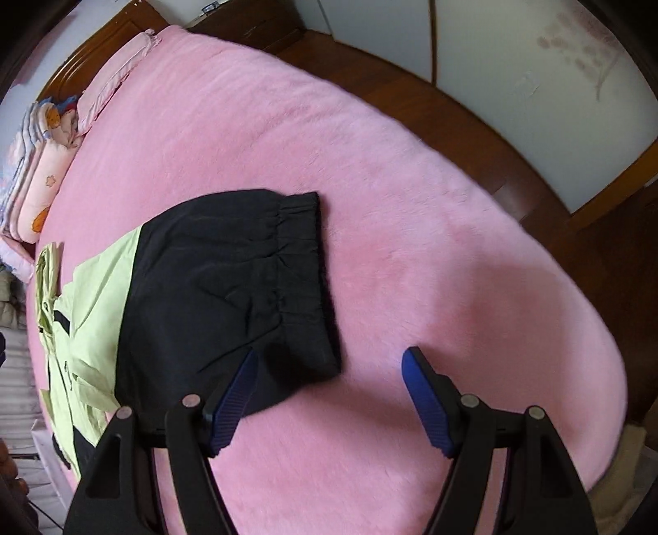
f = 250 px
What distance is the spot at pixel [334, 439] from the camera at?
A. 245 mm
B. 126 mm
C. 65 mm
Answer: B
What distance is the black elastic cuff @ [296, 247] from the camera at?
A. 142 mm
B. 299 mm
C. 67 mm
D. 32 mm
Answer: A
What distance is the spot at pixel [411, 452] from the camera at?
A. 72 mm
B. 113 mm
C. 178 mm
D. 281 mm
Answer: B
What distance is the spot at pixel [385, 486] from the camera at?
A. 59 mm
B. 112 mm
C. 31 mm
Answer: B
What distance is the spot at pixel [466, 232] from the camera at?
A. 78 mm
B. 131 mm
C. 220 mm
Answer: B
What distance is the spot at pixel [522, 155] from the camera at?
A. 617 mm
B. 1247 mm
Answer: A
